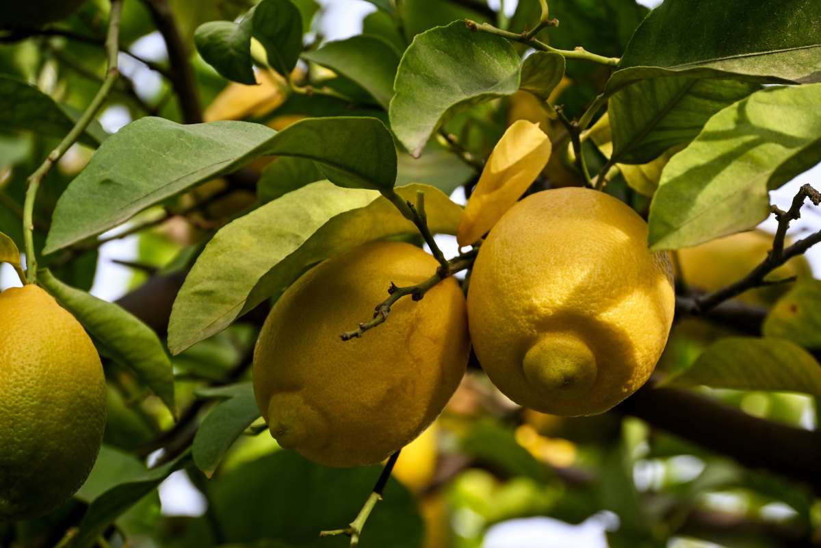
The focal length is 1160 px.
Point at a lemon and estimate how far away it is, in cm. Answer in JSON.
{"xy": [569, 302], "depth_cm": 36.4}
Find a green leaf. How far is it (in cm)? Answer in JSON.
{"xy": [206, 159], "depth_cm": 34.1}
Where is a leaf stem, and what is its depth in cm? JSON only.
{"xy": [542, 45], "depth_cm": 39.1}
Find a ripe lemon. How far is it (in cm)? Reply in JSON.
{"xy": [365, 368], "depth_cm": 38.2}
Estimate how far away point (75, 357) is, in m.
0.38
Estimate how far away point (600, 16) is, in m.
0.50
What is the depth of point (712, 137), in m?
0.36
